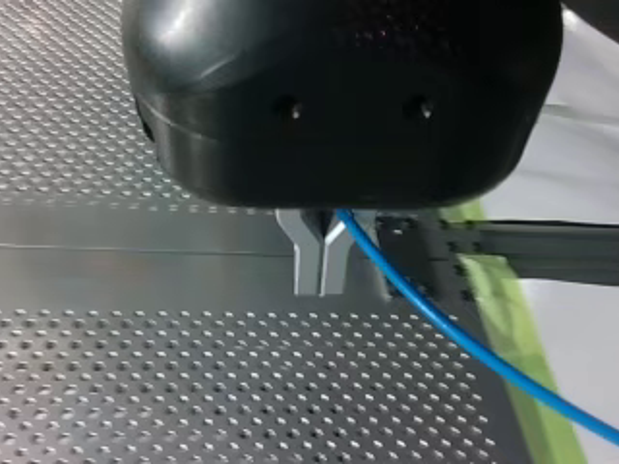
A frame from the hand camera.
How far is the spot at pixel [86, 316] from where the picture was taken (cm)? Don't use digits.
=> Fifty-one centimetres.
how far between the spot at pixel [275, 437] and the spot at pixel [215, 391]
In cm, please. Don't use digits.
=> Six centimetres.
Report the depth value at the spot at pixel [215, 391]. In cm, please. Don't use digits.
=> Forty-nine centimetres.
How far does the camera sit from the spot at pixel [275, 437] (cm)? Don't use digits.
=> Forty-eight centimetres.
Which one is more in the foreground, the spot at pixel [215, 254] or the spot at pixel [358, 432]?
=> The spot at pixel [358, 432].
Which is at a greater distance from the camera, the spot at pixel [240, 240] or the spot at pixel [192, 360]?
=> The spot at pixel [240, 240].
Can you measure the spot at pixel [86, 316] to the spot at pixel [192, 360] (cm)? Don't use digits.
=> Ten centimetres.
